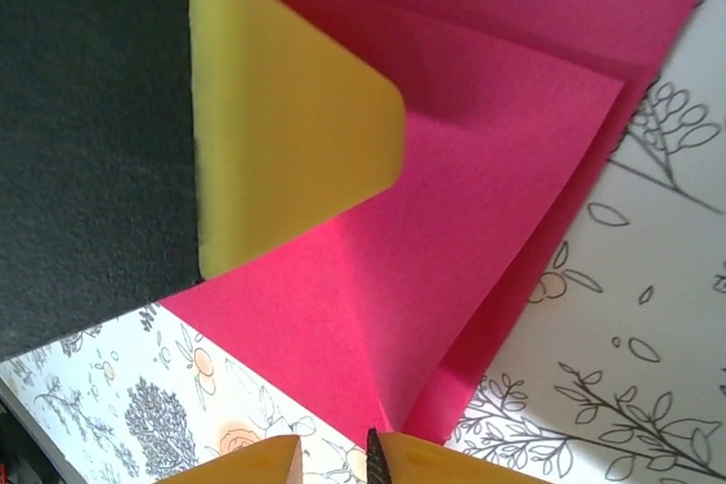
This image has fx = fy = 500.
Question: How far sideways must you move the gripper to be aligned with the pink sheet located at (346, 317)?
Answer: 0.003 m right

Question: Forward gap along the gripper's axis between gripper tips and the pink sheet?
A: 0.292 m
B: 0.149 m
C: 0.076 m
D: 0.039 m
Answer: D

